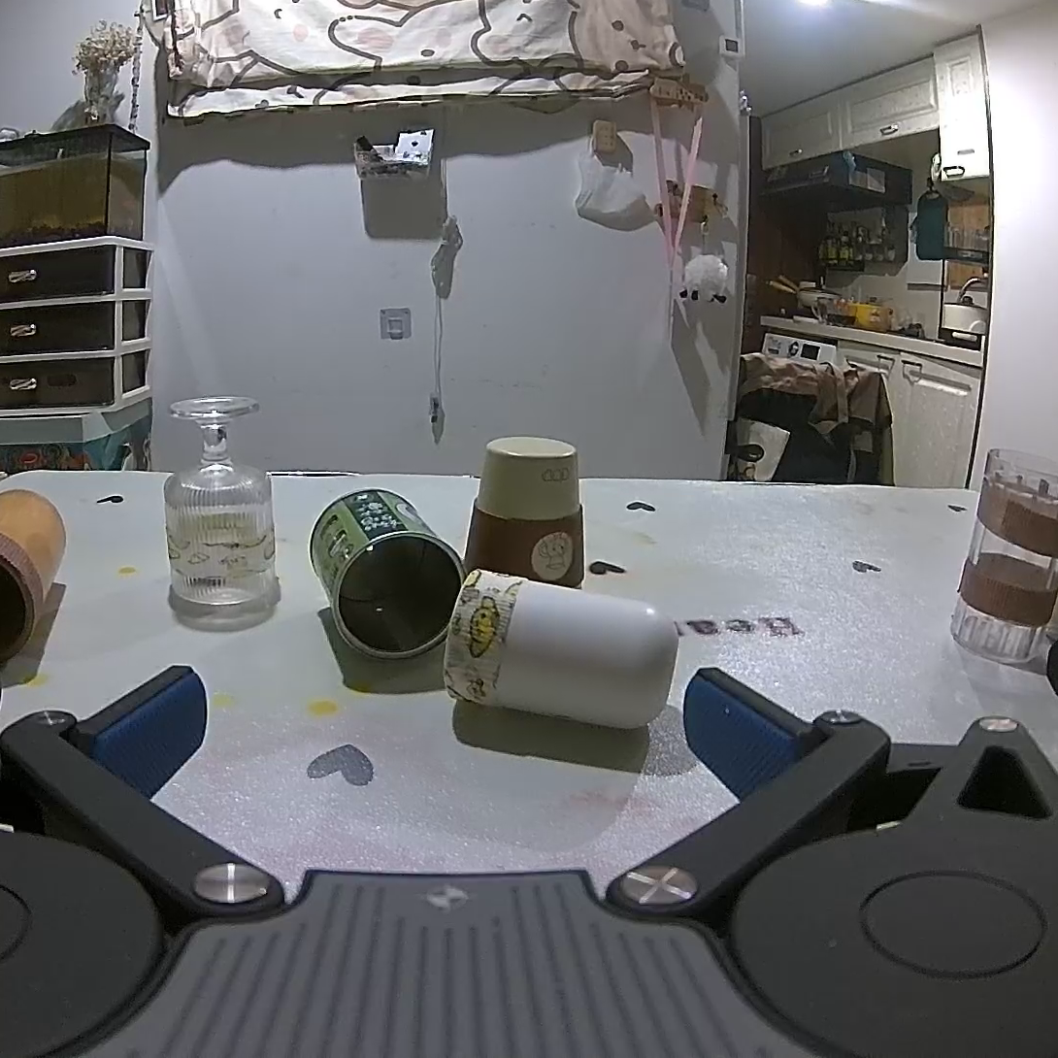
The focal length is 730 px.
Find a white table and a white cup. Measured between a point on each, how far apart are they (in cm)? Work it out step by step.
White table: pixel (408, 787), depth ≈ 28.2 cm
White cup: pixel (562, 651), depth ≈ 30.7 cm
Offset in the image plane ≈ 8.4 cm
Depth offset = 30.7 − 28.2 = 2.5 cm
Total distance = √(offset in the image plane² + depth offset²) = √(8.4² + 2.5²) = 8.8 cm
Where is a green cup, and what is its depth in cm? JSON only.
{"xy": [383, 574], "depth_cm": 37.8}
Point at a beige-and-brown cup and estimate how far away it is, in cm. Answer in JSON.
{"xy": [528, 511], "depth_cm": 41.3}
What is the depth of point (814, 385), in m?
1.40
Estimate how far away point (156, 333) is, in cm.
125.9
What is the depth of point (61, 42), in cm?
105.9
